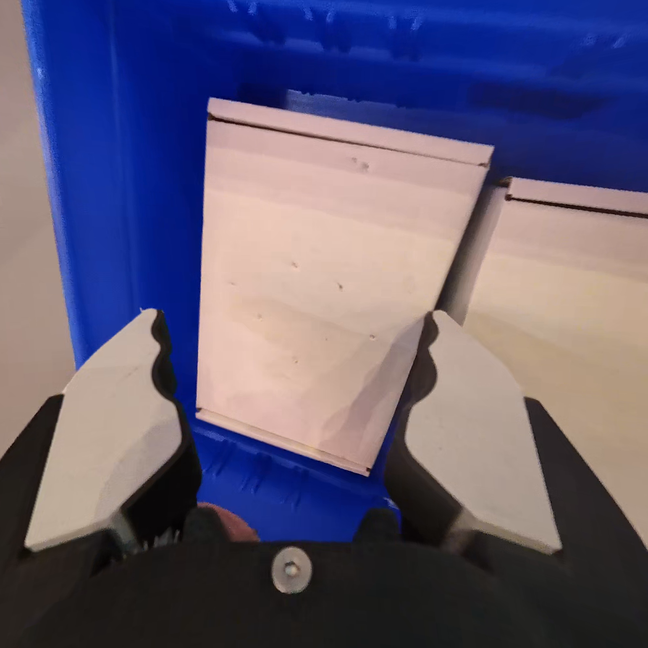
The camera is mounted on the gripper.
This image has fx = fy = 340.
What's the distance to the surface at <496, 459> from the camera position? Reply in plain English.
Somewhere near 7.2 centimetres.
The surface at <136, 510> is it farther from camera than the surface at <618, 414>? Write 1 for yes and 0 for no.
0
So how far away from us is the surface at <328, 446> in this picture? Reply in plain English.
The camera is 17.9 centimetres from the surface at <328, 446>.
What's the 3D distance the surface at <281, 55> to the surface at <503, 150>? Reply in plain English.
They're about 10.3 centimetres apart.
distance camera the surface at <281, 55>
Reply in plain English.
13.1 centimetres.
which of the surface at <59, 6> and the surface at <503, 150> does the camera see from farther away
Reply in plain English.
The surface at <503, 150>, by depth.
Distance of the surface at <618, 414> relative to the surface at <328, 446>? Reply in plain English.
My estimate is 12.2 centimetres.
